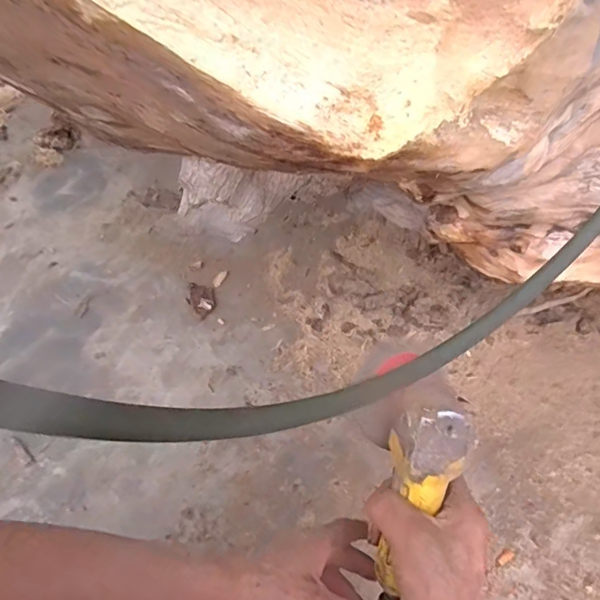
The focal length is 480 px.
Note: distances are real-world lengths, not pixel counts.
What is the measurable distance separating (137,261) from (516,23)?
28.98 inches

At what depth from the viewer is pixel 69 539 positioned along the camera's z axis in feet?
1.092

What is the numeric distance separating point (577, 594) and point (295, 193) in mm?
622

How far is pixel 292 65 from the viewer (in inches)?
7.09

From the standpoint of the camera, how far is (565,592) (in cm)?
61.4

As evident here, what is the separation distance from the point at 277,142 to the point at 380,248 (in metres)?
0.718

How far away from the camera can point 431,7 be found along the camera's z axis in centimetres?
19.4

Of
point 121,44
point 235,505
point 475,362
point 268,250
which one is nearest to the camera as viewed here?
point 121,44

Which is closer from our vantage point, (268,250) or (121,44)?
(121,44)

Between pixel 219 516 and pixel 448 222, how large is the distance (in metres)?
0.483

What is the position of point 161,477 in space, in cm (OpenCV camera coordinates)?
(-19.5, 24.9, 66.7)

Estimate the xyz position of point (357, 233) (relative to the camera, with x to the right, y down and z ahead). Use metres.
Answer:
(0.109, -0.126, 0.893)

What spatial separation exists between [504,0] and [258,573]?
1.278 ft

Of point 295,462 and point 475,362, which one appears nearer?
point 295,462

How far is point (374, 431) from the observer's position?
0.404m

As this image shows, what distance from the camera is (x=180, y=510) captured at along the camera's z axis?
25.46 inches

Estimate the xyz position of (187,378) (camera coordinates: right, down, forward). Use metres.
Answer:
(-0.175, 0.123, 0.742)

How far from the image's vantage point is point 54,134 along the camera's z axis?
92.9cm

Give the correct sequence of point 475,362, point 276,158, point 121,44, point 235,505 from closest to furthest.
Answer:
point 121,44, point 276,158, point 235,505, point 475,362

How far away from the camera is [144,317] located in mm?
789

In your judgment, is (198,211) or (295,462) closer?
(198,211)

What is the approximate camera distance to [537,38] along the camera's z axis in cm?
21.4

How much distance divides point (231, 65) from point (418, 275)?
721mm
